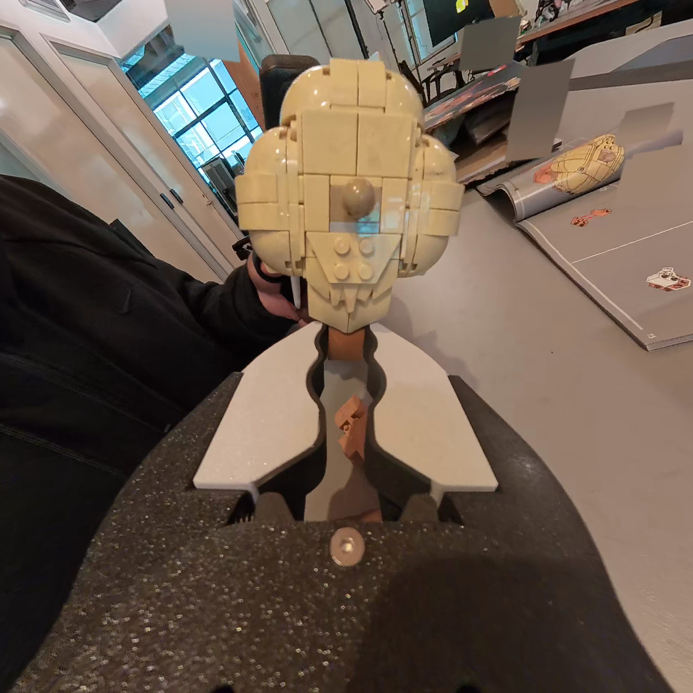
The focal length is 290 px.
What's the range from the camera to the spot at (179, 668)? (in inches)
1.5 inches
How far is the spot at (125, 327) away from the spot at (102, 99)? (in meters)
3.937 meters
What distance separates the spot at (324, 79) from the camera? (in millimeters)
89 millimeters
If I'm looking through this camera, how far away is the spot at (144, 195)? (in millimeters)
2703 millimeters
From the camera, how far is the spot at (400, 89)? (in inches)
3.6 inches
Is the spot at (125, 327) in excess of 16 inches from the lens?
No
